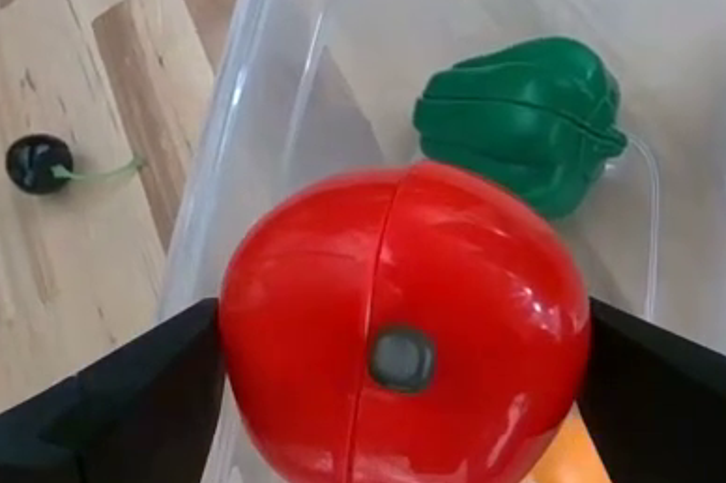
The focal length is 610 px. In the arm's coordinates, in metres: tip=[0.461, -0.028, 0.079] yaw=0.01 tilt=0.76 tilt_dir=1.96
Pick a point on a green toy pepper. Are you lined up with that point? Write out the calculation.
Green toy pepper: pixel (521, 118)
Where the gripper would land if lowered straight down: (404, 321)
Gap right in the picture ≈ 0.023 m
Gap up in the picture ≈ 0.057 m
Picture right, in the arm's axes = (cos(yaw), sin(yaw)) = (cos(0.01), sin(0.01)) = (1.000, 0.010)
Picture up, in the arm's axes = (-sin(yaw), cos(yaw)) = (-0.010, 1.000)
Move = gap right × picture right + gap up × picture up = 0.023 × (1.000, 0.010) + 0.057 × (-0.010, 1.000) = (0.022, 0.057) m
Goal = tip + move = (0.461, -0.028) + (0.022, 0.057) = (0.483, 0.029) m
Length of the move = √(0.022² + 0.057²) = 0.061 m
Lined up (within 0.02 m)? 0.061 ≥ 0.02, so no
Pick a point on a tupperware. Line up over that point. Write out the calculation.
Tupperware: pixel (277, 49)
Where the gripper would land if lowered straight down: (404, 321)
Gap right in the picture ≈ -0.065 m
Gap up in the picture ≈ 0.120 m
Picture right, in the arm's axes = (cos(yaw), sin(yaw)) = (cos(0.01), sin(0.01)) = (1.000, 0.010)
Picture up, in the arm's axes = (-sin(yaw), cos(yaw)) = (-0.010, 1.000)
Move = gap right × picture right + gap up × picture up = -0.065 × (1.000, 0.010) + 0.120 × (-0.010, 1.000) = (-0.066, 0.119) m
Goal = tip + move = (0.461, -0.028) + (-0.066, 0.119) = (0.395, 0.091) m
Length of the move = √((-0.066)² + 0.119²) = 0.136 m
Lined up before moving (within 0.02 m)? 0.136 ≥ 0.02, so no
